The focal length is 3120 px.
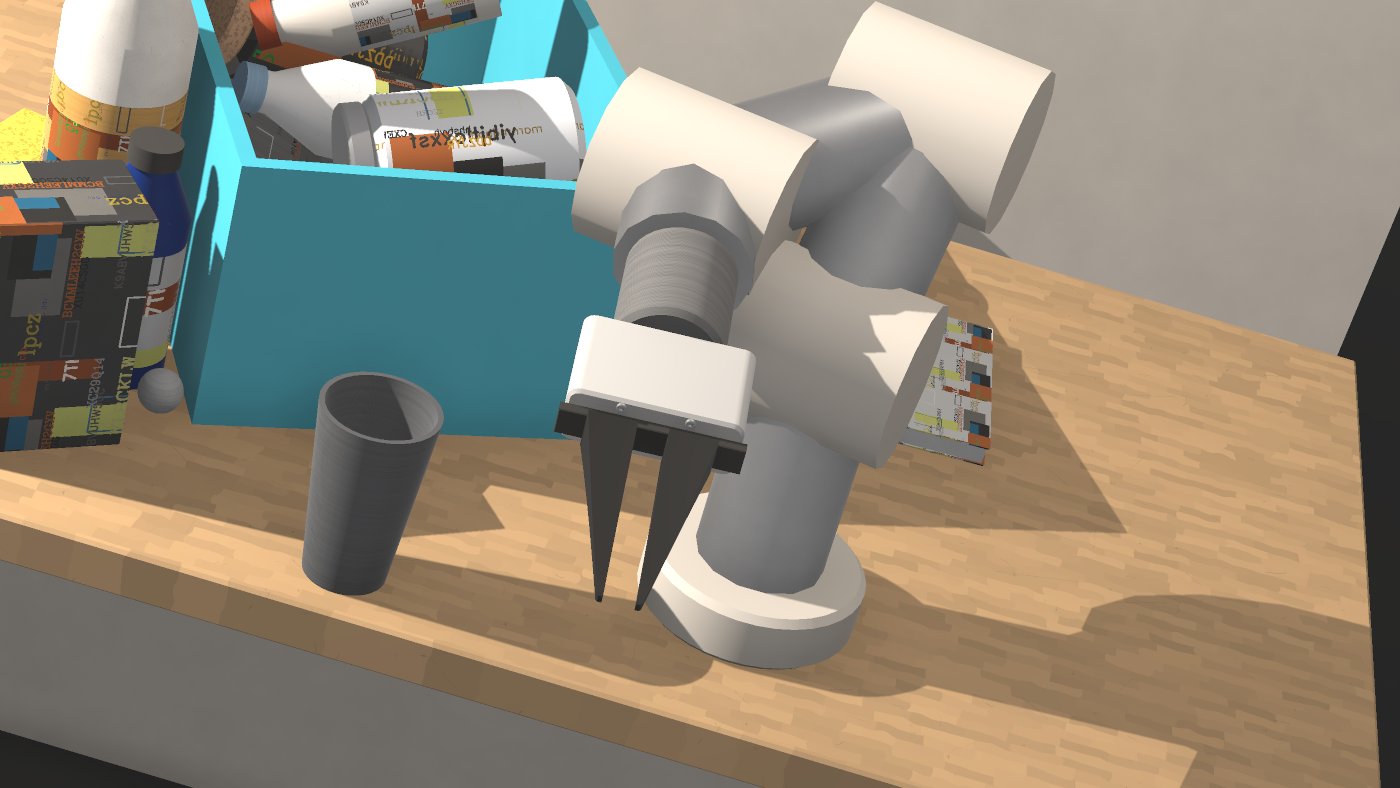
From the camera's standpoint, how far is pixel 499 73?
2088 millimetres

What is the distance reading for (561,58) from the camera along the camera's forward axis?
196.9 centimetres

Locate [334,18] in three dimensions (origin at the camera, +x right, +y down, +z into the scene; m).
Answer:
(-0.220, -0.226, 1.881)

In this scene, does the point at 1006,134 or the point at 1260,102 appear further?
the point at 1260,102

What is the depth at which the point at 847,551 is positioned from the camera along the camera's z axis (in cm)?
175.8

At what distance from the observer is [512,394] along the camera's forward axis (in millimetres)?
1818

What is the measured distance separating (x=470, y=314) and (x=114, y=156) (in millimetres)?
219

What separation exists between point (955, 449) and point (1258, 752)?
0.958 ft

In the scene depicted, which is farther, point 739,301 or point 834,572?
point 834,572

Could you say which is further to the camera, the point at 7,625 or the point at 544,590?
the point at 7,625

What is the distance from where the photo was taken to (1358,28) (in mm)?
2181

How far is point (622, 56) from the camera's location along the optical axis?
7.472 feet

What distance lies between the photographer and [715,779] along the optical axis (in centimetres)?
259.1

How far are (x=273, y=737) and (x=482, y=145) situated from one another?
97.8cm

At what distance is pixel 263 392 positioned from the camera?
1.767 metres

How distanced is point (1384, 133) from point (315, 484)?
92.7cm

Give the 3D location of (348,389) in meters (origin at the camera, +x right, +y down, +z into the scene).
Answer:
(-0.186, -0.002, 1.653)
